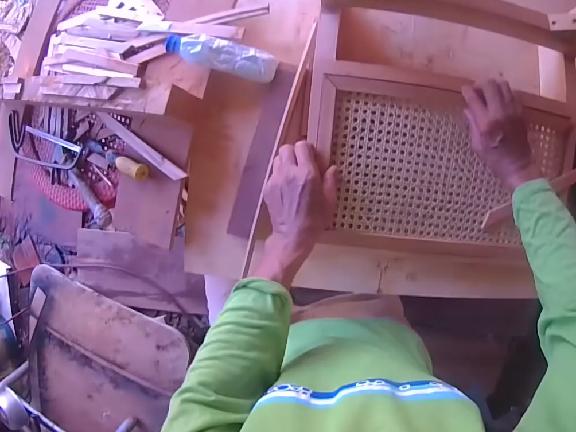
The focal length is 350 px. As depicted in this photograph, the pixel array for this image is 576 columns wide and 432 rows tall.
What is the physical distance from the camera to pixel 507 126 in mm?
410

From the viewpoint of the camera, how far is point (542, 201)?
371 millimetres

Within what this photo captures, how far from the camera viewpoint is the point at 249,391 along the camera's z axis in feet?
1.226

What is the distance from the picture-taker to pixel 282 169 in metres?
0.495

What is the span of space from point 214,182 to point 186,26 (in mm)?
298

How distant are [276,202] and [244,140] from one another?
181mm

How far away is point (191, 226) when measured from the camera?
0.645 meters

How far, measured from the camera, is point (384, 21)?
0.585m

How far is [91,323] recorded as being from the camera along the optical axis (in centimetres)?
129.3

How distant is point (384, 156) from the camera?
0.533 metres

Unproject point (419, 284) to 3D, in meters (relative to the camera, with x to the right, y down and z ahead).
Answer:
(0.235, 0.125, 0.600)

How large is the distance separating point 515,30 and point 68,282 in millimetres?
1726

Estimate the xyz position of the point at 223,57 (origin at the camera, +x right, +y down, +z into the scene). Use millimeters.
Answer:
(-112, -262, 539)

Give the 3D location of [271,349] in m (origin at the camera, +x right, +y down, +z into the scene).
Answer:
(-0.022, 0.162, 0.408)

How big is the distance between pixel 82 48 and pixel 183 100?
0.317m

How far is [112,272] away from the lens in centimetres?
128.9

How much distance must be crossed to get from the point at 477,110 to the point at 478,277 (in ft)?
1.040

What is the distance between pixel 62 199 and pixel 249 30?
55.7 cm
